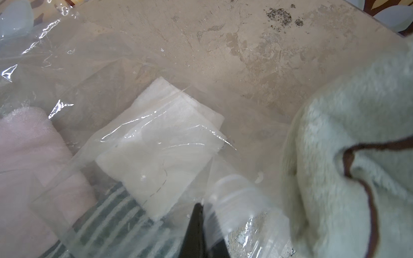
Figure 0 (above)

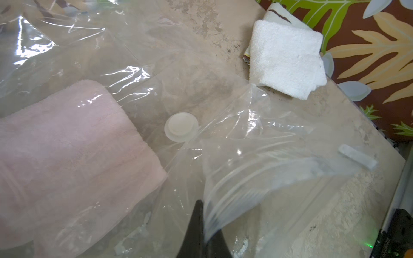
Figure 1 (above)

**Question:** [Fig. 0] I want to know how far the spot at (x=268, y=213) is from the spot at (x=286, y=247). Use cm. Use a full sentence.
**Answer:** As the crow flies, the spot at (x=268, y=213) to the spot at (x=286, y=247) is 4.4 centimetres.

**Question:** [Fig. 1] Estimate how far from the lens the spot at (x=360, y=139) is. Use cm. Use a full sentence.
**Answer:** Relative to the camera, the spot at (x=360, y=139) sits at a depth of 35.5 centimetres.

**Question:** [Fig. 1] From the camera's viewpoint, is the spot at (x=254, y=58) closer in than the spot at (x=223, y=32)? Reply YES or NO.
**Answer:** YES

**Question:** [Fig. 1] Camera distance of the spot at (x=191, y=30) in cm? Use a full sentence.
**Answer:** The distance between the lens and the spot at (x=191, y=30) is 34.9 centimetres.

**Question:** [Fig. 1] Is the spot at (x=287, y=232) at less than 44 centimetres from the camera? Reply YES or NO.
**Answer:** YES

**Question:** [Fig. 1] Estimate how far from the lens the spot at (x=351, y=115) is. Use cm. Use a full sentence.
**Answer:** In camera coordinates, the spot at (x=351, y=115) has a depth of 37.3 centimetres.

